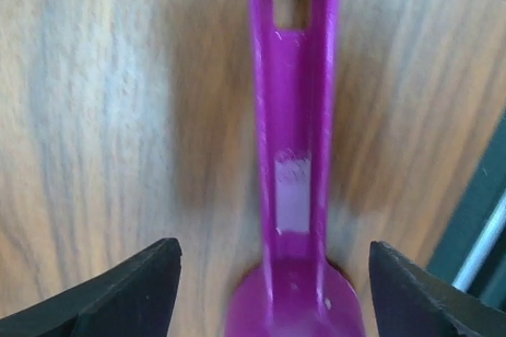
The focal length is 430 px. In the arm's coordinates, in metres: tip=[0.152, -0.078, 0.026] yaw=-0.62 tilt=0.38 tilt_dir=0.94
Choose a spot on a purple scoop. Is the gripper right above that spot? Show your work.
Purple scoop: at (294, 329)
Where the gripper would land: (274, 243)
Gap right in the picture ~ 0.007 m
Gap up in the picture ~ -0.026 m
Picture right, in the arm's axes = (cos(yaw), sin(yaw)) = (cos(-0.62), sin(-0.62)) = (0.814, -0.581)
Picture up, in the arm's axes = (-sin(yaw), cos(yaw)) = (0.581, 0.814)
Move = gap right * picture right + gap up * picture up = 0.007 * (0.814, -0.581) + (-0.026) * (0.581, 0.814) = (-0.009, -0.025) m
Goal = tip + move = (0.152, -0.078) + (-0.009, -0.025) = (0.143, -0.103) m
Distance to move = sqrt((-0.009)**2 + (-0.025)**2) = 0.027 m
Lined up (within 0.02 m)? 0.027 >= 0.02, so no
